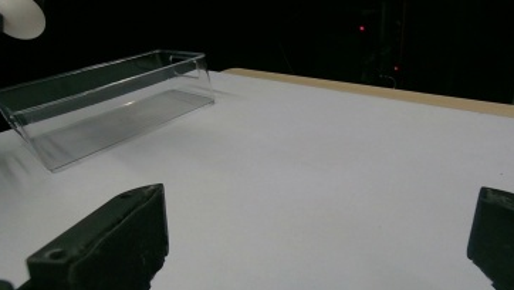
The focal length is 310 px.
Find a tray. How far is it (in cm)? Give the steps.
Pixel: (107, 100)
Opposite edges: (17, 132), (209, 84)
Apparent size = sqrt((209 - 17)^2 + (132 - 84)^2) = 198 px
Actual size: about 25.2 cm
Depth = focal length * actual size / apparent size = 310 * 25.2 / 198 = 39.5 cm
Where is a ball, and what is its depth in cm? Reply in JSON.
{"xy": [19, 16], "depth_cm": 27.9}
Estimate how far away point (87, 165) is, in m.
0.380
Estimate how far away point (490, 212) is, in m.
0.080
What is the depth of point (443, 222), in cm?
23.0
